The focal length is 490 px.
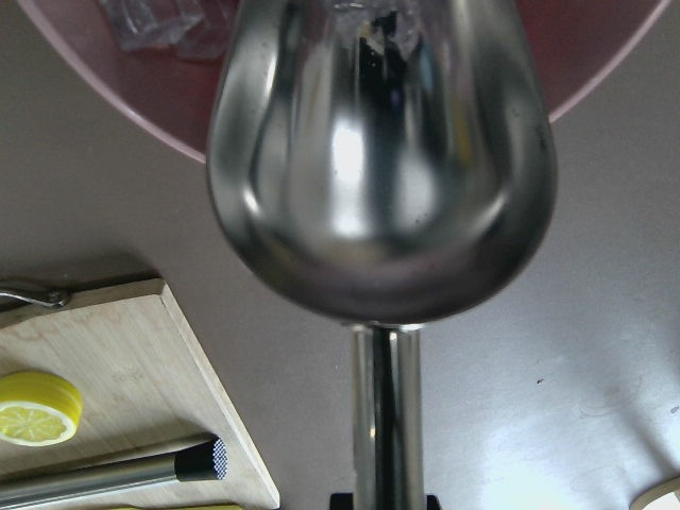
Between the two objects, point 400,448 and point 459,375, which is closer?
point 400,448

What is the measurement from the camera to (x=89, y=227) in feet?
0.946

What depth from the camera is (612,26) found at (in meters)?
0.159

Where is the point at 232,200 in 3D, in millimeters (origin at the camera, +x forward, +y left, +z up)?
(104, 23, 11)

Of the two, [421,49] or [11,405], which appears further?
[11,405]

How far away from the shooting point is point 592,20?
165 millimetres

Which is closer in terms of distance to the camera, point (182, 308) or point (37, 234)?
point (37, 234)

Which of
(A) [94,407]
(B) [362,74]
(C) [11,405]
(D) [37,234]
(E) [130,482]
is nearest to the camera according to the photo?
(B) [362,74]

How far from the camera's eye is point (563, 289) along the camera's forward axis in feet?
1.222

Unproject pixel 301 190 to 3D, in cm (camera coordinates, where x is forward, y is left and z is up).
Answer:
(9.7, 0.8, 1.2)

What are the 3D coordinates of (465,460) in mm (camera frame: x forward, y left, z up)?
(535, -136, -226)

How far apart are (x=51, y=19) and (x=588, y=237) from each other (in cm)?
32.9

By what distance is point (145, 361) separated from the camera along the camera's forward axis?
345 mm

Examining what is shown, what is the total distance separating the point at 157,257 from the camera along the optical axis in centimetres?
30.8

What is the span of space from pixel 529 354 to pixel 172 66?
0.368 meters

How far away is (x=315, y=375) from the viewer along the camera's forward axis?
1.331ft

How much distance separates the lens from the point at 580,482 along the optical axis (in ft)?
2.006

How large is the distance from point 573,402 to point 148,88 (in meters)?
0.478

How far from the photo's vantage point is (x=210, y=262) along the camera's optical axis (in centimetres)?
31.6

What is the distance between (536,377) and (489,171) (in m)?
0.399

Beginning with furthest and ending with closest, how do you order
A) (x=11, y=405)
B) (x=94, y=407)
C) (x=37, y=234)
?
1. (x=94, y=407)
2. (x=11, y=405)
3. (x=37, y=234)

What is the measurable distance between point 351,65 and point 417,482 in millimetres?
75

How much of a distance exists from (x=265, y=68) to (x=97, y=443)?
406 millimetres
